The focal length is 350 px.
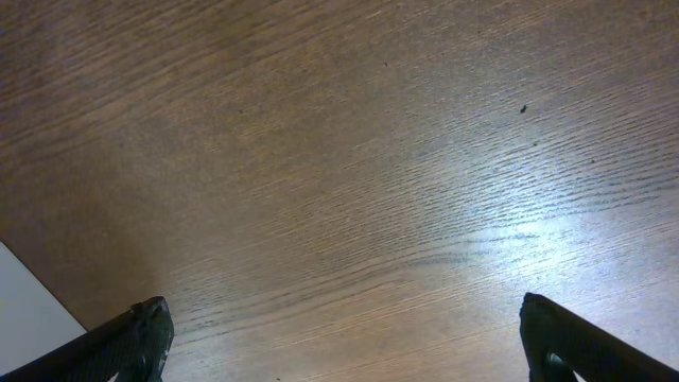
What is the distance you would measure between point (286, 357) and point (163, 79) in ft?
0.731

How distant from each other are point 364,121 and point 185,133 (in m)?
0.104

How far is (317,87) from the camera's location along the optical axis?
0.625 ft

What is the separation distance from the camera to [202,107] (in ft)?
0.636

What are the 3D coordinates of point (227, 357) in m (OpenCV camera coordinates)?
(-0.088, 0.135, 0.277)

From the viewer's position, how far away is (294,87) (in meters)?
0.190

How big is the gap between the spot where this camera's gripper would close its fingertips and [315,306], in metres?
0.169

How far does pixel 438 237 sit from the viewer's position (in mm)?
232

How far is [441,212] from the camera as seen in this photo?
224 mm

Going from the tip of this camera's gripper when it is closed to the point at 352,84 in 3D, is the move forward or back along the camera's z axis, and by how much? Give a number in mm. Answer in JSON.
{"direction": "forward", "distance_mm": 95}

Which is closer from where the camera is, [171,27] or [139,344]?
[139,344]

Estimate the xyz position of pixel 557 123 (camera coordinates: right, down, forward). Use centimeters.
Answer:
(13.0, -3.9, 20.0)

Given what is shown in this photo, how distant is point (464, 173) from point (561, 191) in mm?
67

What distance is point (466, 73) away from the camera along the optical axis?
0.617 feet

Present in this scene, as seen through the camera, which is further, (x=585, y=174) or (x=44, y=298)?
(x=44, y=298)

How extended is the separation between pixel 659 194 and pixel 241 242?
27.5 centimetres

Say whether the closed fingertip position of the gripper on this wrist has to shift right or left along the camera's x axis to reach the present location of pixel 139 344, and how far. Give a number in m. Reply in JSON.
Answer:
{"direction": "left", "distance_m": 0.046}

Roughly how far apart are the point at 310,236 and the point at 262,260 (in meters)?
0.039

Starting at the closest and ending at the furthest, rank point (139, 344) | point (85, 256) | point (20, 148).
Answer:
point (139, 344) < point (20, 148) < point (85, 256)

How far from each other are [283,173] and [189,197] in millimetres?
63

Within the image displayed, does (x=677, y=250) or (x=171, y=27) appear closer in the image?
(x=171, y=27)

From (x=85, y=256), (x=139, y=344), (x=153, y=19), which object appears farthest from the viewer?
(x=85, y=256)

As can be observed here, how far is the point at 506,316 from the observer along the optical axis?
0.263 metres

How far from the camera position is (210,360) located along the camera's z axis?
0.278 metres

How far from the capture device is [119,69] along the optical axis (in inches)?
7.27

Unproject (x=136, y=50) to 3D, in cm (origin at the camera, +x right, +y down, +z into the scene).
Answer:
(-10.6, -7.4, 18.1)

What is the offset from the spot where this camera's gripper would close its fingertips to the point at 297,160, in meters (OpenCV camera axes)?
(-0.023, -0.052, 0.113)
